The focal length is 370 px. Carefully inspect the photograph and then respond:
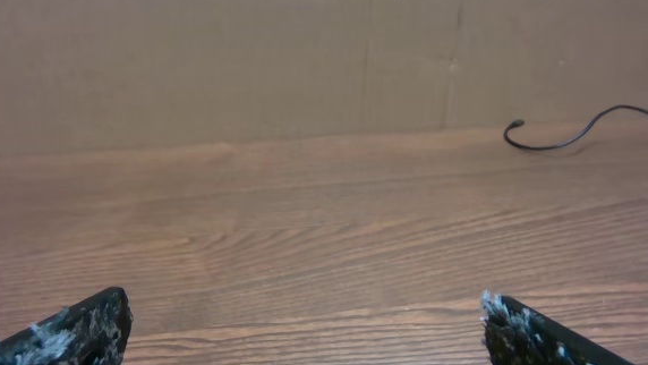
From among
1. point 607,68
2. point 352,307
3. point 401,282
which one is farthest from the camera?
point 607,68

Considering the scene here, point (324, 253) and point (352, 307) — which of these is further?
point (324, 253)

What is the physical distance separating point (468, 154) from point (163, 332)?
0.472 m

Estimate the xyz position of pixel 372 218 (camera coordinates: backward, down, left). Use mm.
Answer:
(-421, 41, -54)

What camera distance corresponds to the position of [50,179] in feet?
1.659

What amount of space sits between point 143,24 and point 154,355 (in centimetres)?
44.5

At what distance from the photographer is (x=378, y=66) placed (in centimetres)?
59.2

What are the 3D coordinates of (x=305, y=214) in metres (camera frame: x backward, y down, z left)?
(-0.428, 0.037, 0.022)

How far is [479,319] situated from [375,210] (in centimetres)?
16.9

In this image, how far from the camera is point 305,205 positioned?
445 millimetres

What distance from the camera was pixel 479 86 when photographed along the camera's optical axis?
63.4cm

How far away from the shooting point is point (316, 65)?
57.6cm

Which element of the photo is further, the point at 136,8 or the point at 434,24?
the point at 434,24

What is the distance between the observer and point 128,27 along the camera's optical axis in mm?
508

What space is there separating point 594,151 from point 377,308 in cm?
47.6

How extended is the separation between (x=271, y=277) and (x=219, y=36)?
373 millimetres

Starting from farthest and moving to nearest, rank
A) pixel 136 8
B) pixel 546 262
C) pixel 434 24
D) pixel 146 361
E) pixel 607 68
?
1. pixel 607 68
2. pixel 434 24
3. pixel 136 8
4. pixel 546 262
5. pixel 146 361

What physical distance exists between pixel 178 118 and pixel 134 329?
37.5cm

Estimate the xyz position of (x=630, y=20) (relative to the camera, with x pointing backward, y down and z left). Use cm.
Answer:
(-61.5, -26.6, -50.5)

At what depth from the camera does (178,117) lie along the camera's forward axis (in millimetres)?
582

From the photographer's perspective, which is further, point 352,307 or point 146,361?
point 352,307

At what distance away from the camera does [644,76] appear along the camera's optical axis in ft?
2.196

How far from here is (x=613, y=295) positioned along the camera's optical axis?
0.323 meters
